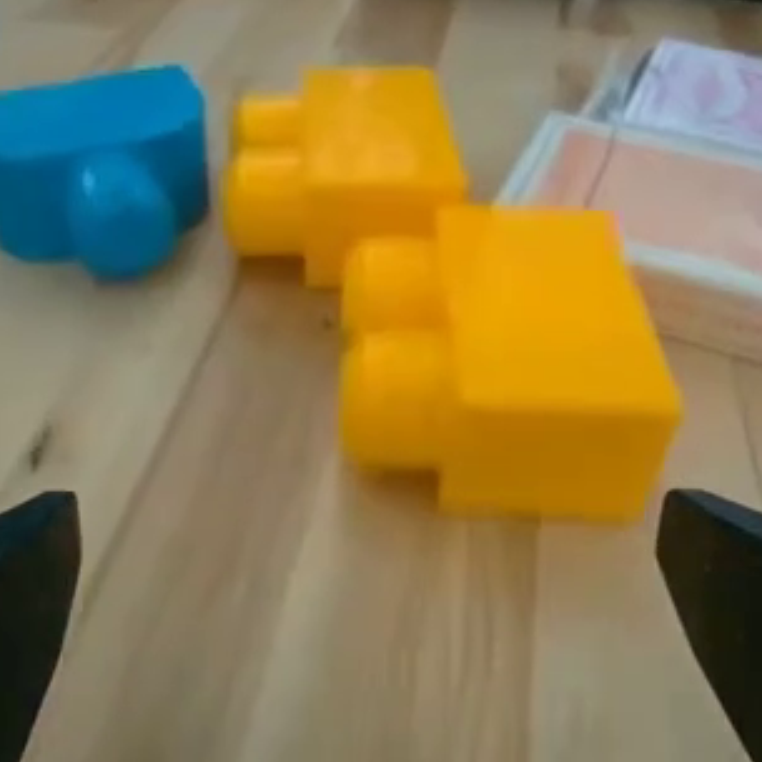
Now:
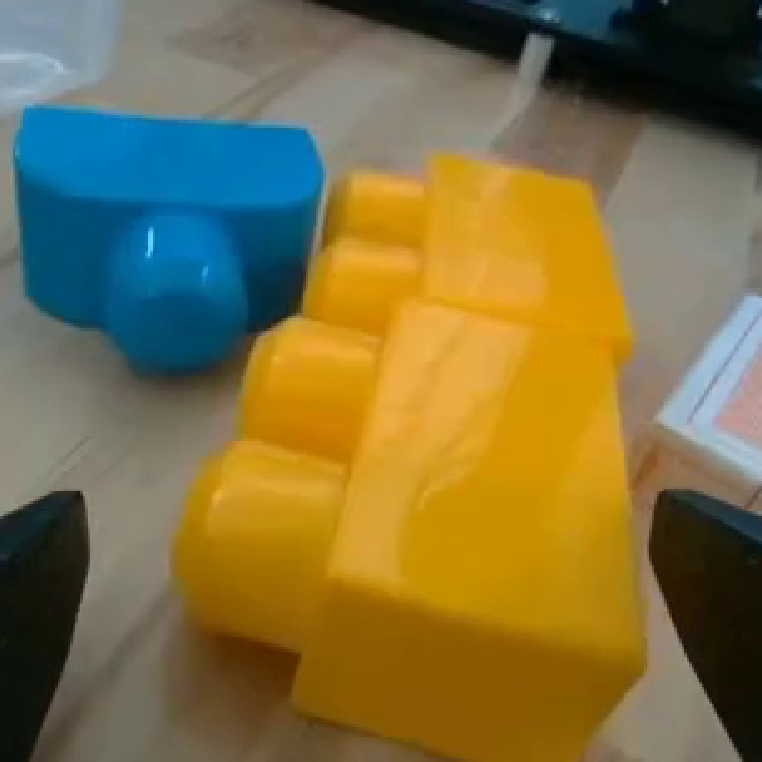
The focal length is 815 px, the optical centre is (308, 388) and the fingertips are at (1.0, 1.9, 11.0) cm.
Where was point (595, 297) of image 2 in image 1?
[447, 155]
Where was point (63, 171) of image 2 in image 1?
[6, 142]
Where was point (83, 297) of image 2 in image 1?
[51, 237]
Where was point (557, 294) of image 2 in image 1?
[424, 163]
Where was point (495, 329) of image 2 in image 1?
[383, 199]
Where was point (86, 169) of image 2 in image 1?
[23, 136]
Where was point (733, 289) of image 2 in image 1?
[540, 114]
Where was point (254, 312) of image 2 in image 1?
[180, 215]
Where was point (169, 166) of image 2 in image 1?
[83, 119]
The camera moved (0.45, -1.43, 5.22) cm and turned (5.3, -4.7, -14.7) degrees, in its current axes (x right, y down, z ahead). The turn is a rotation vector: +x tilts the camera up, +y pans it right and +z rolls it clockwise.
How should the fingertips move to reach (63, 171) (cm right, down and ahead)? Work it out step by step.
Match in image 1: (6, 142)
Lens distortion: small
Without the rotation = (6, 142) rotated by (-5.3, 4.7, 14.7) degrees = (145, 170)
Shift in x = 145 - 63 = 82 px
Pixels from centre = 145 - 308 = -163 px
Depth = (focal length * move right - pixels from centre * move ahead) / shift = (815 * 0.45 - (-163) * 5.22) / 82 = (366.75 - (-850.86)) / 82 = 1217.61 / 82 = 14.8 cm
Right of the camera = (x - centre x) * depth / focal length = (63 - 308) * 14.8 / 815 = -4.4 cm
Down from the camera = (y - centre y) * depth / focal length = (171 - 388) * 14.8 / 815 = -3.9 cm
From the fingertips = (right, down, depth) - fingertips = (-4.4, -3.9, 14.8) - (1.0, 1.9, 11.0) = (-5.4, -5.8, 3.8) cm
Would the fingertips close on that exact spot? no
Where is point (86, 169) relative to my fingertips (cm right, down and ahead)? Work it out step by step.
Match in image 1: (23, 136)
Lens distortion: small
Without the rotation = (23, 136) rotated by (-5.3, 4.7, 14.7) degrees = (162, 168)
Shift in x = 162 - 86 = 76 px
Pixels from centre = 162 - 308 = -146 px
Depth = (focal length * move right - pixels from centre * move ahead) / shift = (815 * 0.45 - (-146) * 5.22) / 76 = (366.75 - (-762.12)) / 76 = 1128.87 / 76 = 14.9 cm
Right of the camera = (x - centre x) * depth / focal length = (86 - 308) * 14.9 / 815 = -4.1 cm
Down from the camera = (y - centre y) * depth / focal length = (169 - 388) * 14.9 / 815 = -4.0 cm
From the fingertips = (right, down, depth) - fingertips = (-4.1, -4.0, 14.9) - (1.0, 1.9, 11.0) = (-5.1, -5.9, 3.9) cm
Would the fingertips close on that exact spot? no
